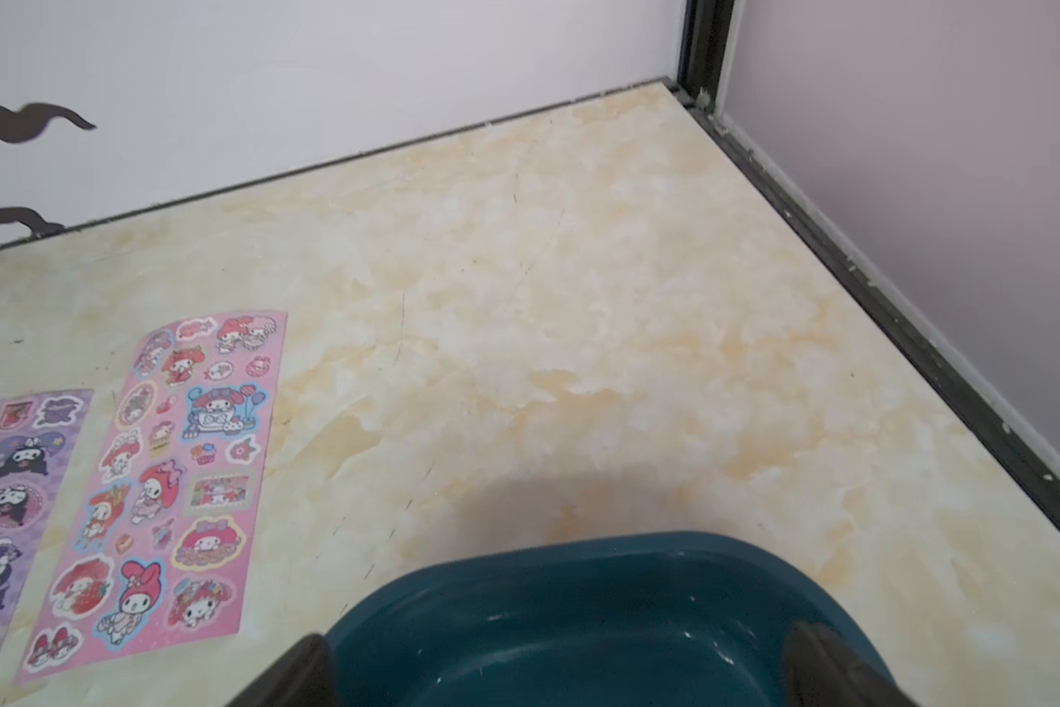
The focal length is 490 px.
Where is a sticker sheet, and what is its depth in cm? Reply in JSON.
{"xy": [145, 590], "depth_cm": 21.2}
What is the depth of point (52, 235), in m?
0.391
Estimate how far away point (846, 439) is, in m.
0.231
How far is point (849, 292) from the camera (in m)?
0.297
